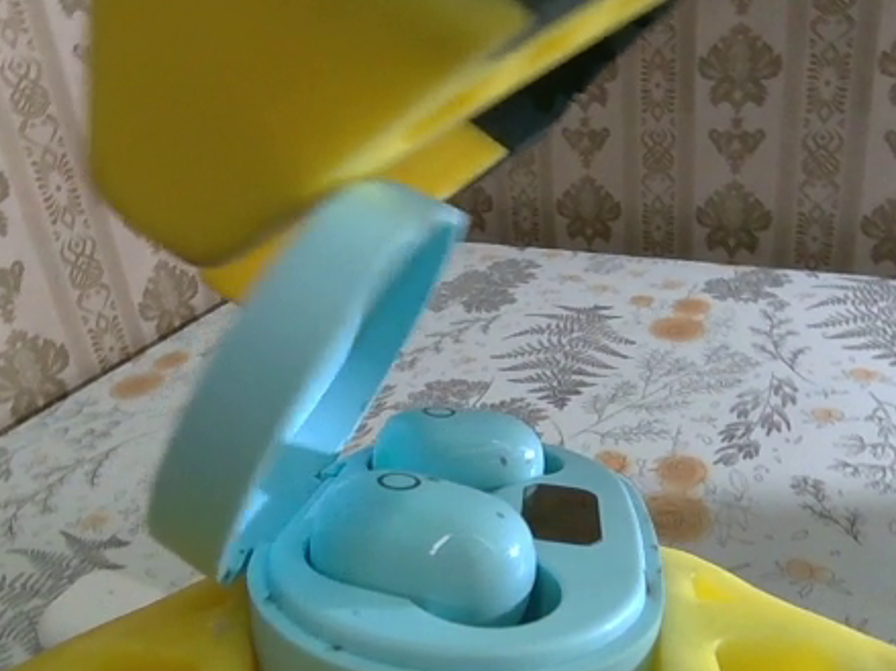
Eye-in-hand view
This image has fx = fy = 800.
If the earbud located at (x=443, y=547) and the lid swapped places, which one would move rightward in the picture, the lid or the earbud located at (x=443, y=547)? the lid
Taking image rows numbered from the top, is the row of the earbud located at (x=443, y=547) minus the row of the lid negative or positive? positive
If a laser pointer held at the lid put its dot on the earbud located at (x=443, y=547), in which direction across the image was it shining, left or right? right
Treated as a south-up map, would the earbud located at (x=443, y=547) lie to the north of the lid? yes
